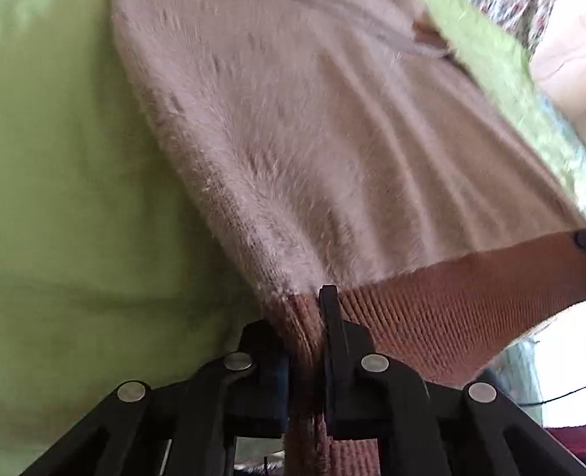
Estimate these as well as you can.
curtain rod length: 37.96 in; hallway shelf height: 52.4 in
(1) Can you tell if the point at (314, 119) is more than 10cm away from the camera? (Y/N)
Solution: Y
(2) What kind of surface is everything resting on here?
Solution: Patterned fabric, like bedding
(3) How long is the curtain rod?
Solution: The curtain rod is 37.96 in long.
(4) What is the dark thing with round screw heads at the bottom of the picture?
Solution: A black robot gripper
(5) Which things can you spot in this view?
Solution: A brown piece of fabric, green cloth, some floral-patterned fabric and a black gripper.
